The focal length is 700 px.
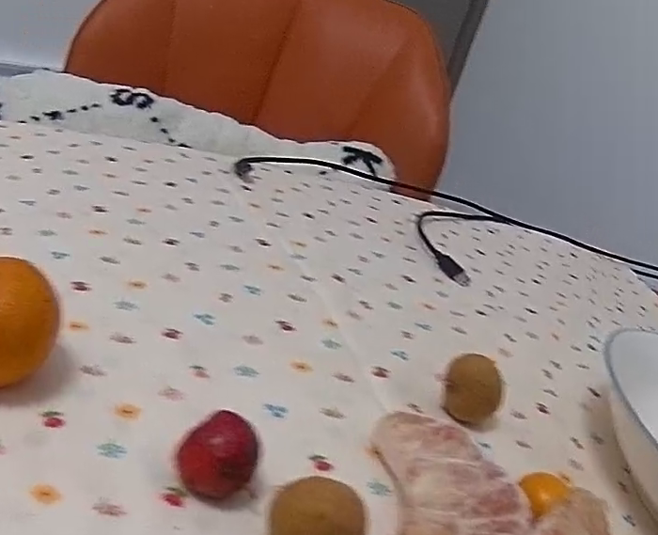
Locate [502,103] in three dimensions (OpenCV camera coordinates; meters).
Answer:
(0.431, -0.414, 1.673)

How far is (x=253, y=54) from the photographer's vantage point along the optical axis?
88.5cm

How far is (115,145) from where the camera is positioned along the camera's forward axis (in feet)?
1.485

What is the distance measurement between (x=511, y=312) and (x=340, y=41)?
1.860 ft

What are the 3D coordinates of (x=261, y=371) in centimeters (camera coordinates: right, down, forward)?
(-2.6, 4.0, 26.4)

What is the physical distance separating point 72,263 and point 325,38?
673 mm

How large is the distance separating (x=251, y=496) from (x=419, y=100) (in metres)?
0.714

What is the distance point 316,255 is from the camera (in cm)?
38.8

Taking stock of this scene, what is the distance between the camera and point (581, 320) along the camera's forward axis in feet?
1.516

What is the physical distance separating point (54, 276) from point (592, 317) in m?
0.369

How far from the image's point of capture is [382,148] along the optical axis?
0.850m

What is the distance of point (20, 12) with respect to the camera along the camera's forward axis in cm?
144.4

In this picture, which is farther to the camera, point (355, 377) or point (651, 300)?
point (651, 300)

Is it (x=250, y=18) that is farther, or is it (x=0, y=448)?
(x=250, y=18)

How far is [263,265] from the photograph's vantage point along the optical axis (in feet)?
1.146

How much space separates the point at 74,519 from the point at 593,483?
0.708 feet

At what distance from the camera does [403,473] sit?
225 mm

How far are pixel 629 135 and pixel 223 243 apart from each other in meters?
1.161

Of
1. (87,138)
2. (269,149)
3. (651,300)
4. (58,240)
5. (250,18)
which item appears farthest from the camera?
(250,18)

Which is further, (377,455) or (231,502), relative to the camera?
(377,455)

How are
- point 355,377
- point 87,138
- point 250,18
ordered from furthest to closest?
point 250,18, point 87,138, point 355,377

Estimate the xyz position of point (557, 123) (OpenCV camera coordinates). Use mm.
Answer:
(510, -334, 1486)

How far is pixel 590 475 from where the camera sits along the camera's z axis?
28.3cm
